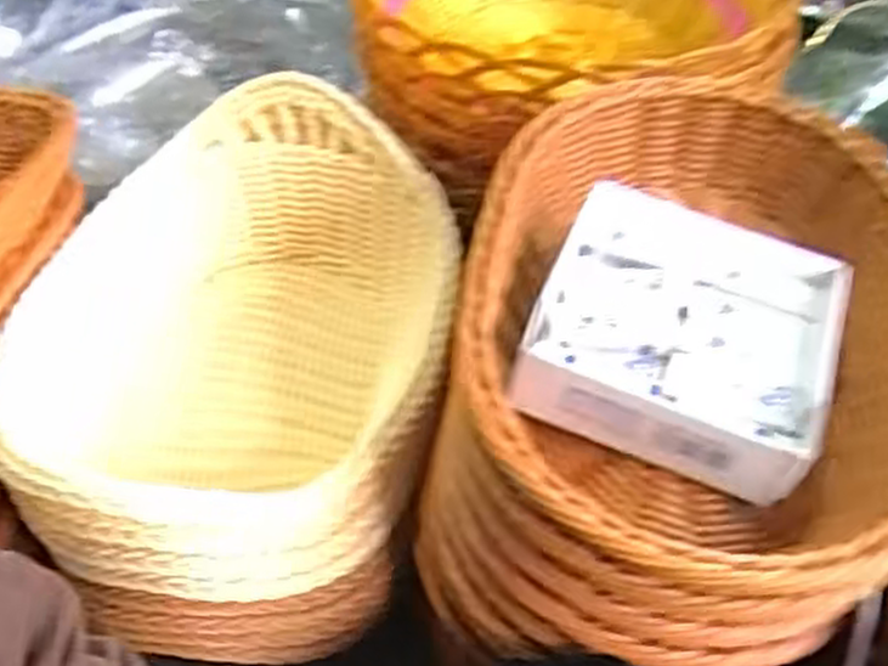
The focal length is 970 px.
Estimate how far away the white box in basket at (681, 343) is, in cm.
42.0
